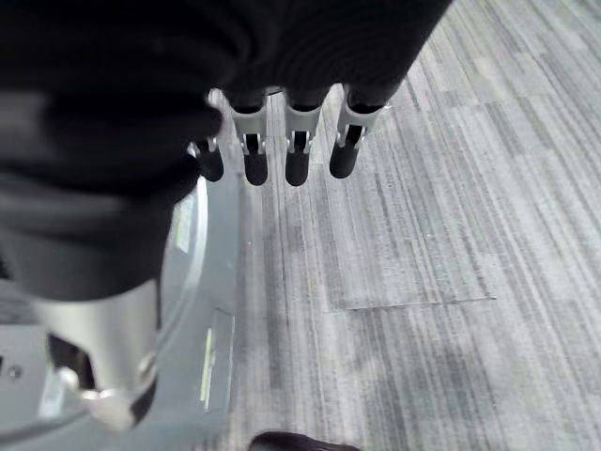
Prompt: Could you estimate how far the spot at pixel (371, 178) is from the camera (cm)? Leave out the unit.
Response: 60

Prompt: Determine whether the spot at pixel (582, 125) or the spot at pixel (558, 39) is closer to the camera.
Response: spot at pixel (582, 125)

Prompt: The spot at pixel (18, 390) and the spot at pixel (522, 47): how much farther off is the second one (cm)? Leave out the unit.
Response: 53

